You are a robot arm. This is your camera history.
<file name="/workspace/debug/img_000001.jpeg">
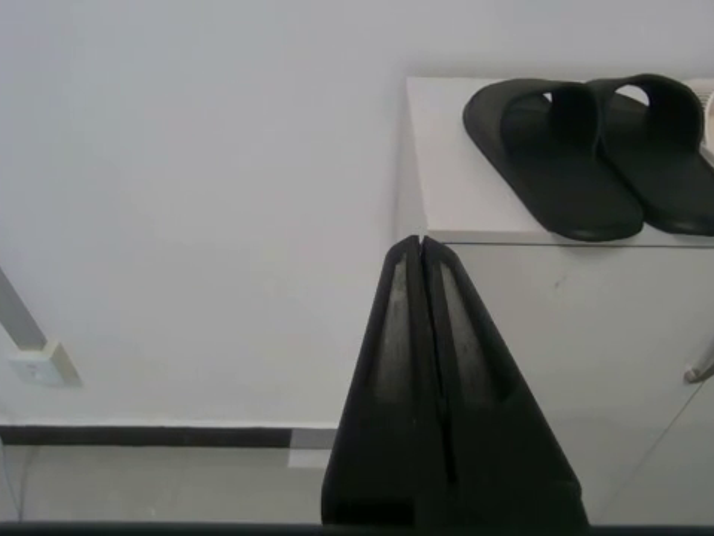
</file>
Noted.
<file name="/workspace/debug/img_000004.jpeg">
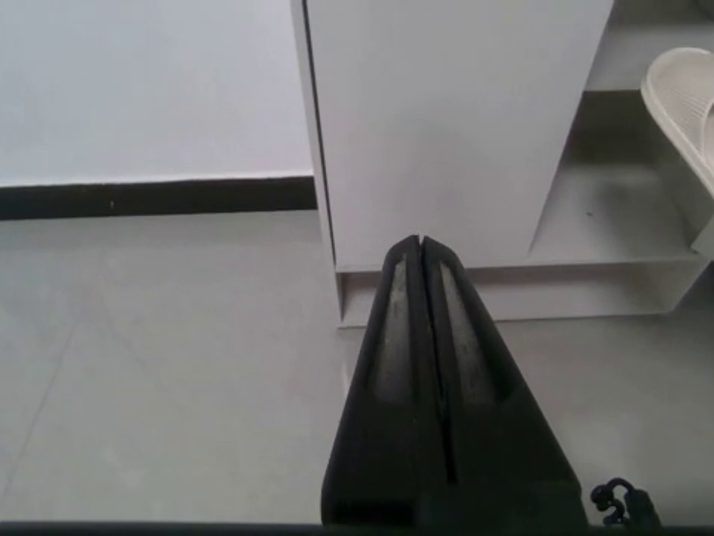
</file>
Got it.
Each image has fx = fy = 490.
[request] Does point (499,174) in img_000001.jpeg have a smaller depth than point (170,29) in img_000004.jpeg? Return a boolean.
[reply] True
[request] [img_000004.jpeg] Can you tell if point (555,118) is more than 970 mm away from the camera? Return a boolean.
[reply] False
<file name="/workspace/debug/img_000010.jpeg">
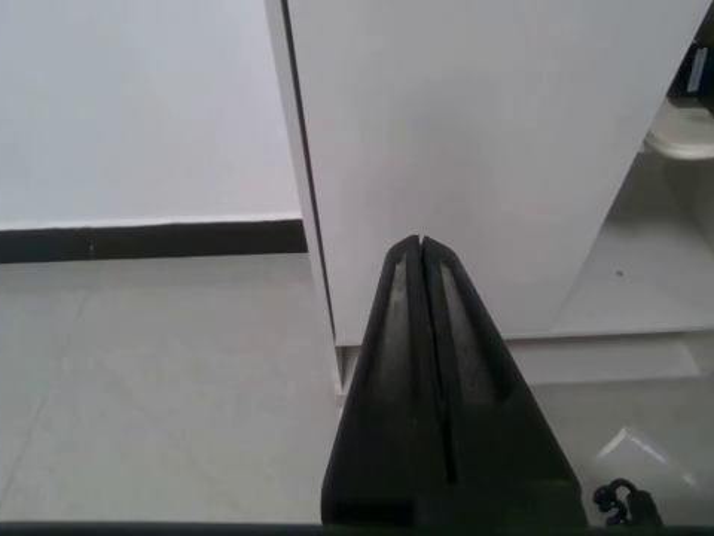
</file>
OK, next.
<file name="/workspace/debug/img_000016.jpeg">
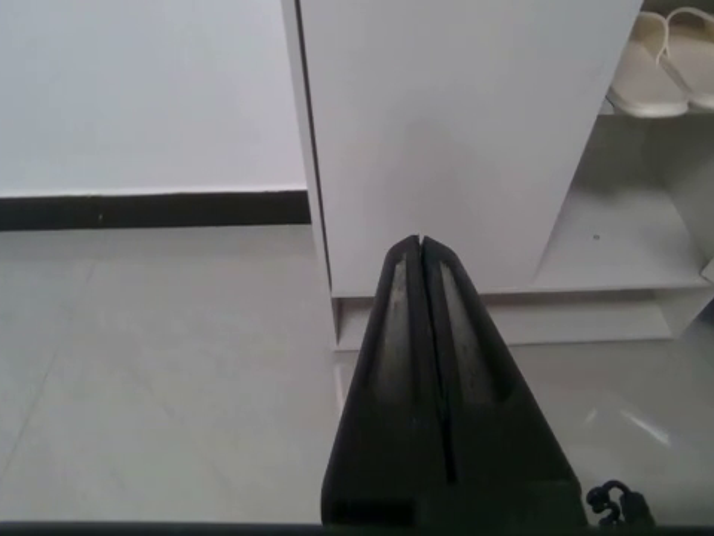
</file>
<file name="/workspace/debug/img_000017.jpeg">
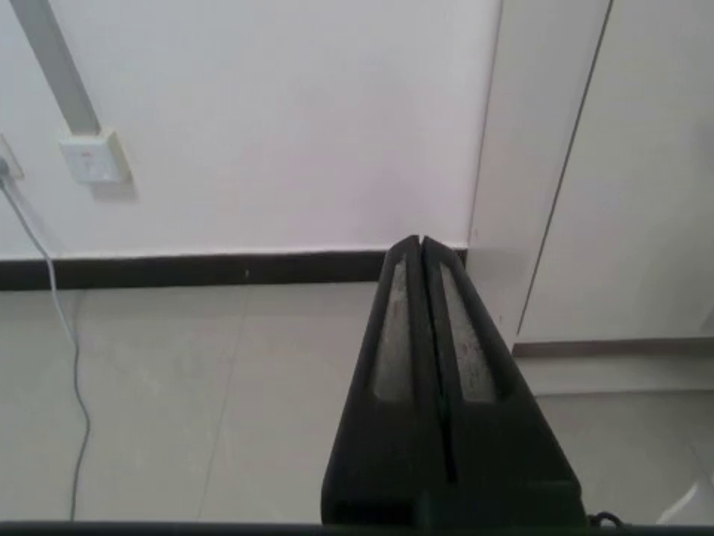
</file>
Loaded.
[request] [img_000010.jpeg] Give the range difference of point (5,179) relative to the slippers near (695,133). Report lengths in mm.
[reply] 245 mm.
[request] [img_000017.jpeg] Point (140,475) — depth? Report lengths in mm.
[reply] 583 mm.
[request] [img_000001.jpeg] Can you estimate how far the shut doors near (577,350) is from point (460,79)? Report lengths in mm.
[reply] 268 mm.
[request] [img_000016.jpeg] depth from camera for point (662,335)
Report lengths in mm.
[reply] 621 mm.
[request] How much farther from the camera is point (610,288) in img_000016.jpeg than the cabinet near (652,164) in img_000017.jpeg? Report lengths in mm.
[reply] 108 mm.
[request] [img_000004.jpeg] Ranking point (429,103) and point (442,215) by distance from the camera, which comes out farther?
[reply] Point (442,215).
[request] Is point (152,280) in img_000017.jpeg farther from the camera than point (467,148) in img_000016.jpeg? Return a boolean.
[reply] True
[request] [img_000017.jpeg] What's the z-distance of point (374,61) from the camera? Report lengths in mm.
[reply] 581 mm.
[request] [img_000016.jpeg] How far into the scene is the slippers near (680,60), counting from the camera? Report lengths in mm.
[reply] 452 mm.
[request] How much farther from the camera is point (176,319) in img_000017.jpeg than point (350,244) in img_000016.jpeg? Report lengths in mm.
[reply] 279 mm.
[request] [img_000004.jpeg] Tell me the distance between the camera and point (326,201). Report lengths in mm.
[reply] 467 mm.
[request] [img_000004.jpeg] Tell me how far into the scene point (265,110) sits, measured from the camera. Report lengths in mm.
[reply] 654 mm.
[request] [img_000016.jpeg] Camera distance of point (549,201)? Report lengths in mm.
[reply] 427 mm.
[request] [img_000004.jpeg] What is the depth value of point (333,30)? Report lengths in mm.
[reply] 348 mm.
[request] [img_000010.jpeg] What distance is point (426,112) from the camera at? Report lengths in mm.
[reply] 286 mm.
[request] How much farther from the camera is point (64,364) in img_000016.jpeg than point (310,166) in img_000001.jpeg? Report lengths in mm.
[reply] 88 mm.
